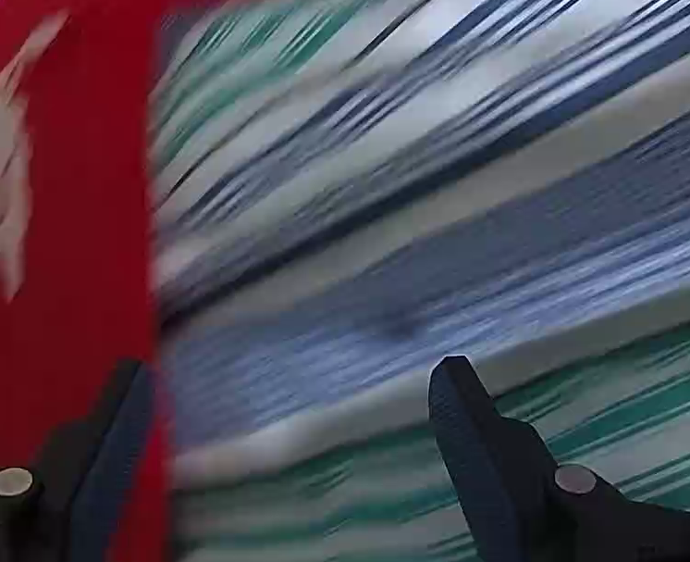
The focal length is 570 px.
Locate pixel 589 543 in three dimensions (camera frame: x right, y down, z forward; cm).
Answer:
(3.3, 3.6, 6.8)

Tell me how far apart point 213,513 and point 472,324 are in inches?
5.78

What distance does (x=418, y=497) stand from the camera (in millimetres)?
191

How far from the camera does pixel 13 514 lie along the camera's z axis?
0.227 feet

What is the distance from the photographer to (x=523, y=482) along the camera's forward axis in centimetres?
8.3

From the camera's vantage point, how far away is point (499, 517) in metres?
0.083

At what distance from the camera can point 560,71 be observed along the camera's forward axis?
6.84 inches

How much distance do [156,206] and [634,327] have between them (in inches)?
8.64

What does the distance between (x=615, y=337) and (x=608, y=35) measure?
3.83 inches

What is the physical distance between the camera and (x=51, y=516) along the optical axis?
0.073 metres

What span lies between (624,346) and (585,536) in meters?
0.107

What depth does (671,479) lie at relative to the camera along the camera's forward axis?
0.148 metres

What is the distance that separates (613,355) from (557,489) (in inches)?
3.91

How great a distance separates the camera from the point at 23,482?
7.5 cm

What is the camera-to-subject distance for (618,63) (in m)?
0.164

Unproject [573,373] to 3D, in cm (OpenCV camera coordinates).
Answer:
(7.2, 3.0, 17.0)

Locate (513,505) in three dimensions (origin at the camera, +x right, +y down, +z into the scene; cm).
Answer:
(2.5, 3.3, 7.9)
